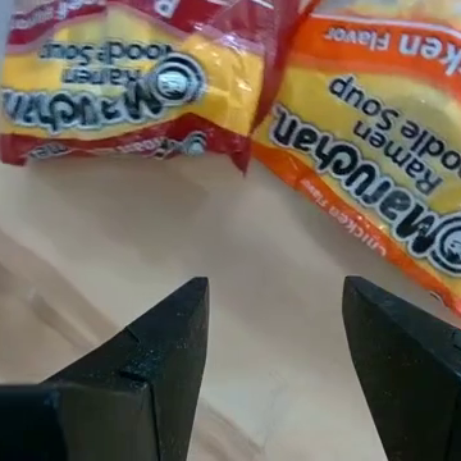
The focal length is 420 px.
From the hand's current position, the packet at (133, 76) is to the left.
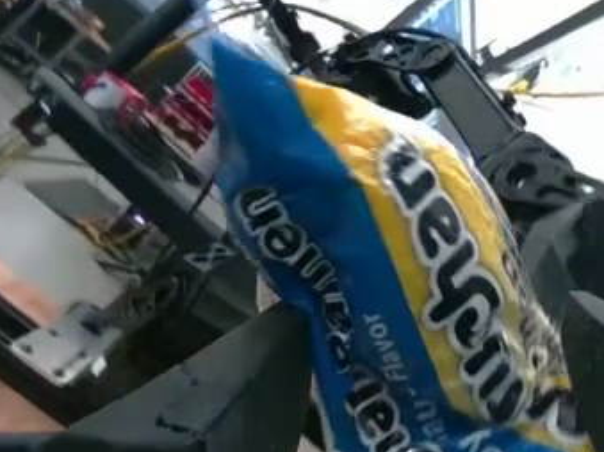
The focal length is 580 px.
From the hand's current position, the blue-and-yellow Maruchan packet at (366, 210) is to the left.
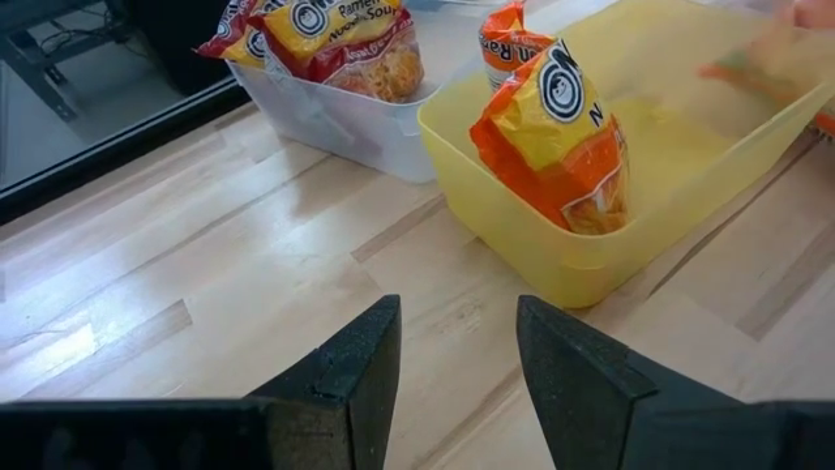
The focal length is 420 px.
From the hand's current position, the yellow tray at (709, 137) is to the right.
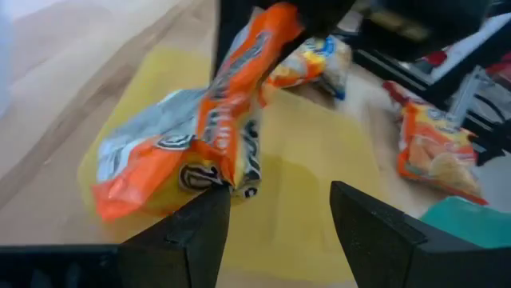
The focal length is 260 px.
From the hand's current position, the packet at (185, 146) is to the left.
